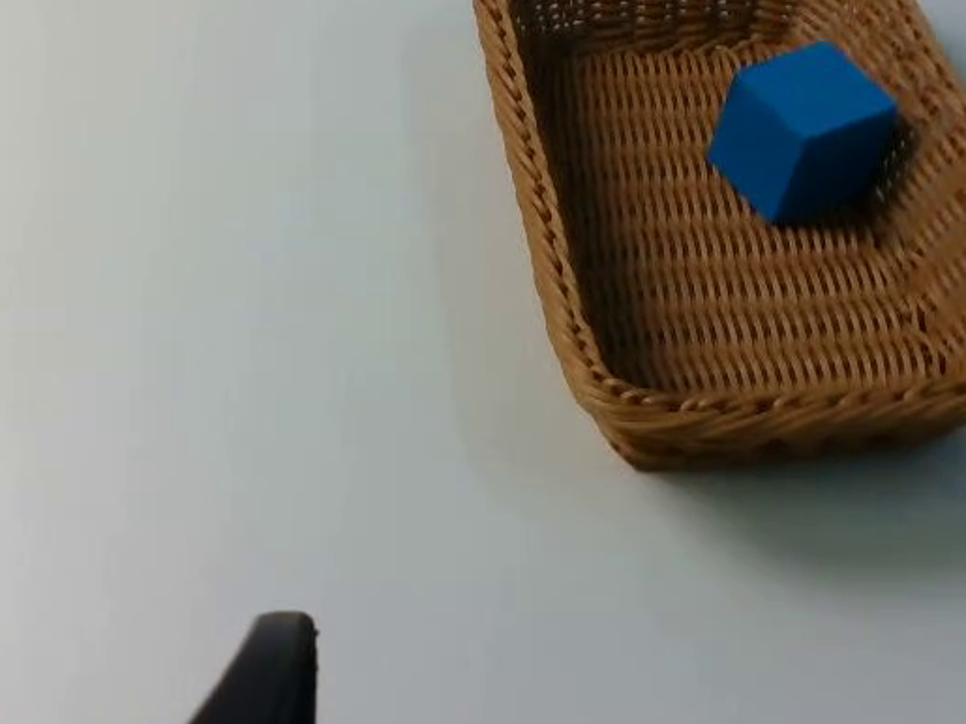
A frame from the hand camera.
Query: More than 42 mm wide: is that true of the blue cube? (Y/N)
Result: Y
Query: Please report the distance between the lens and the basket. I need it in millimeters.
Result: It's roughly 492 mm from the lens.
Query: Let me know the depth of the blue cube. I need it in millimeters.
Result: It's 486 mm away.
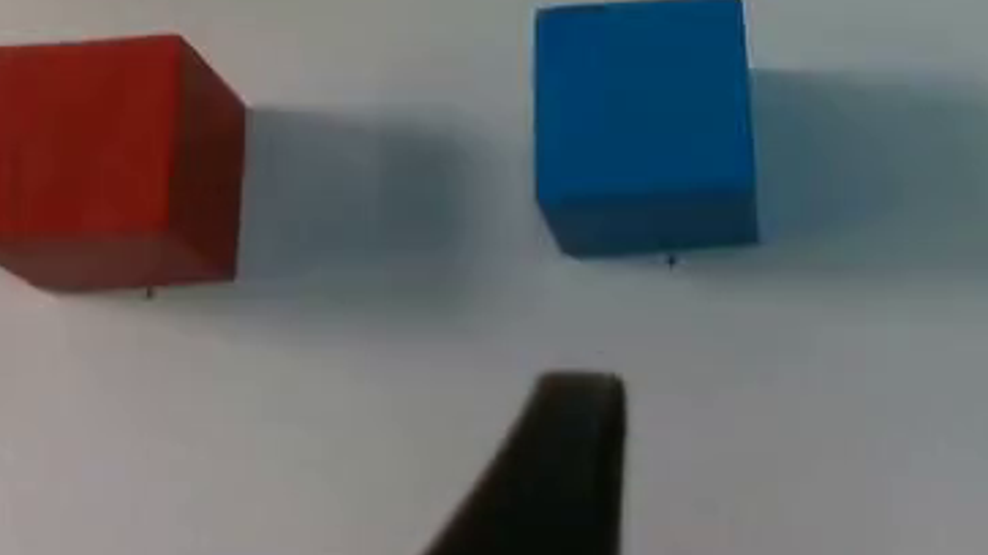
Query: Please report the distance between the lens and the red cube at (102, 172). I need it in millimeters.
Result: It's roughly 385 mm from the lens.
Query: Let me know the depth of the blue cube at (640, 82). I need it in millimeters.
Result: It's 386 mm away.
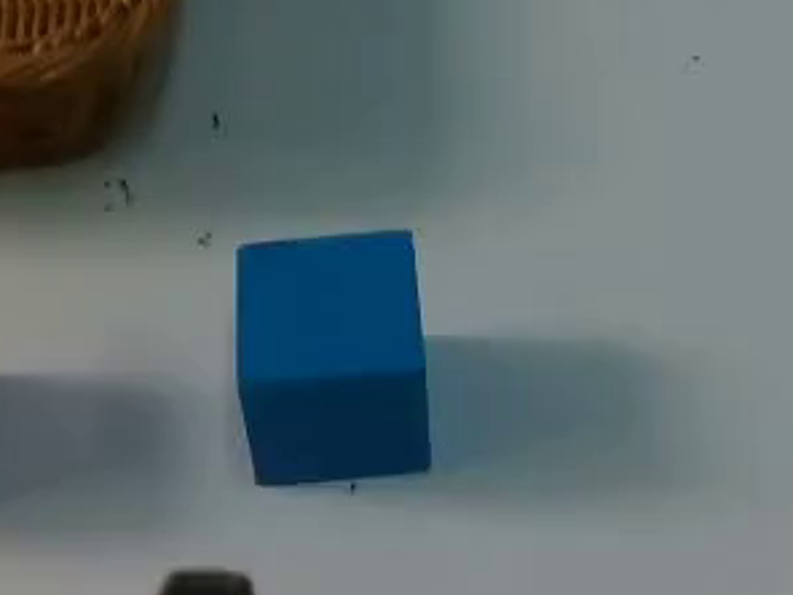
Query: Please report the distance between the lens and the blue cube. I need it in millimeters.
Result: It's roughly 441 mm from the lens.
